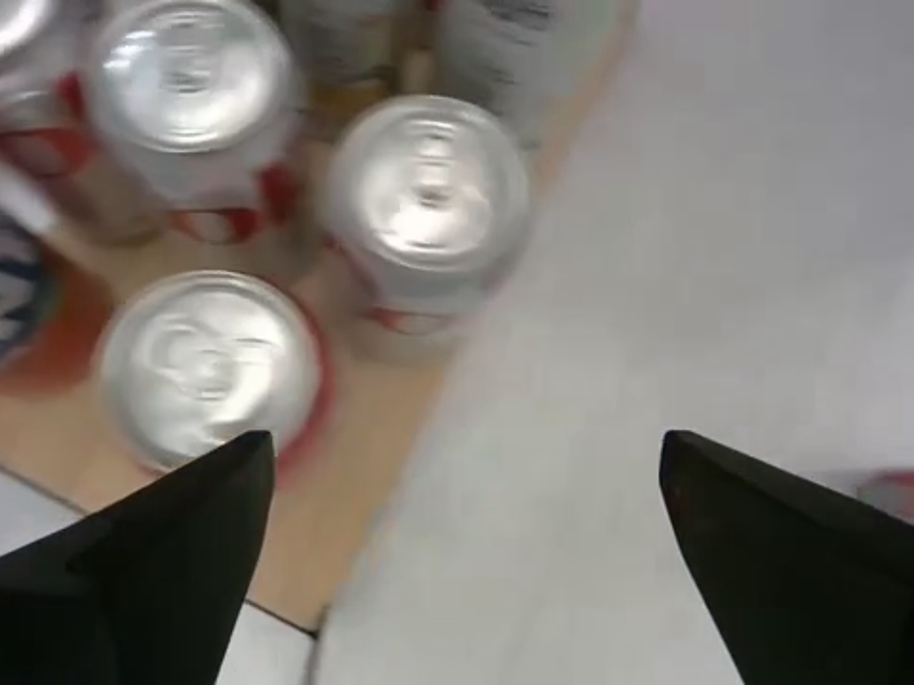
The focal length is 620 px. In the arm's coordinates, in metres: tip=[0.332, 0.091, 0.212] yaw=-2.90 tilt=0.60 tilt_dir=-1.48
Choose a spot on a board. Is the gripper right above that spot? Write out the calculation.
Board: at (364, 474)
Where the gripper would land: (390, 484)
Gap right in the picture: about -0.012 m
Gap up in the picture: about 0.004 m
Picture right, in the arm's axes = (cos(yaw), sin(yaw)) = (cos(-2.90), sin(-2.90)) = (-0.971, -0.239)
Picture up, in the arm's axes = (-sin(yaw), cos(yaw)) = (0.239, -0.971)
Move = gap right * picture right + gap up * picture up = -0.012 * (-0.971, -0.239) + 0.004 * (0.239, -0.971) = (0.013, -0.001) m
New position = tip + move = (0.332, 0.091) + (0.013, -0.001) = (0.345, 0.090) m
Length of the move = sqrt(0.013^2 + (-0.001)^2) = 0.013 m
Lined up (within 0.02 m)? 0.013 < 0.02, so yes
